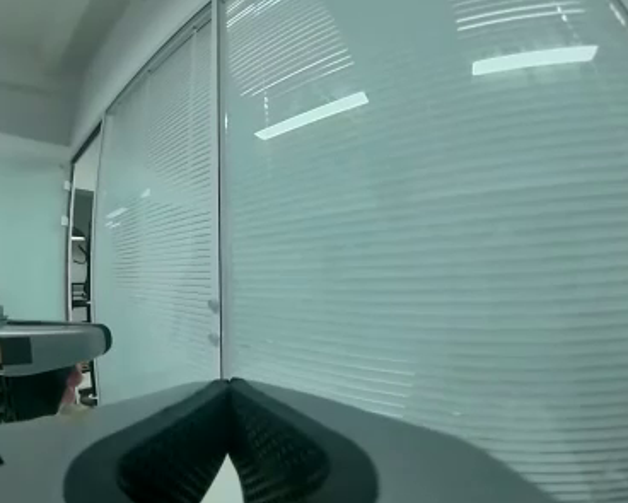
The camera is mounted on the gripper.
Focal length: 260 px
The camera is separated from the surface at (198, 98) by 76.9 cm.
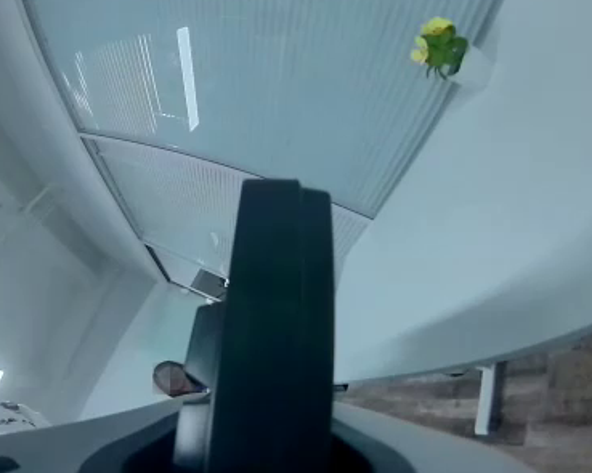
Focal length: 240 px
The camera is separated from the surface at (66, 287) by 190.6 cm.
